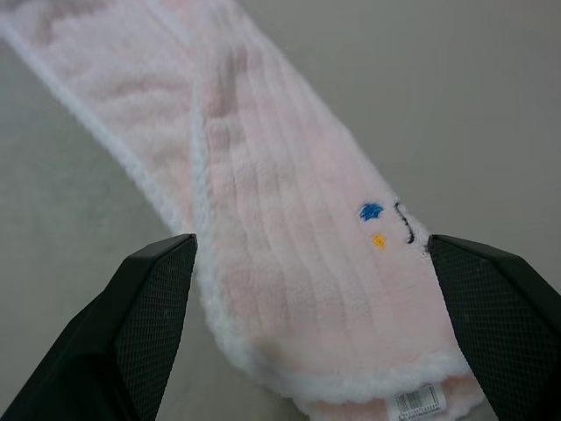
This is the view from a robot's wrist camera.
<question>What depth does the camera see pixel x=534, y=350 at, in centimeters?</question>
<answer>approx. 6.3 centimeters</answer>
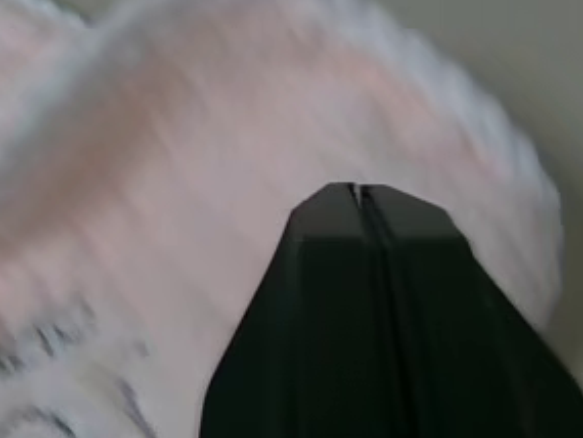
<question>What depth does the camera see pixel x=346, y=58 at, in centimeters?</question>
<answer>approx. 14.5 centimeters</answer>
